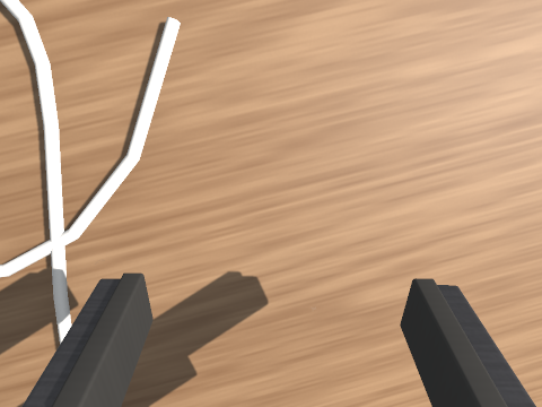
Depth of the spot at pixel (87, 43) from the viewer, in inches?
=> It's 4.5 in away.
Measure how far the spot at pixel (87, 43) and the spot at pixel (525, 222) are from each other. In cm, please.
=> roughly 17.3 cm
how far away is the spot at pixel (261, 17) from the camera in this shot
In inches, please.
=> It's 4.7 in away.
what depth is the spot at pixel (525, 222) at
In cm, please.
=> About 14.3 cm.
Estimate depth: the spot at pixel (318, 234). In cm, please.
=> That's 13.4 cm.
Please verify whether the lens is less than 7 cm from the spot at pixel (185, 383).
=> no
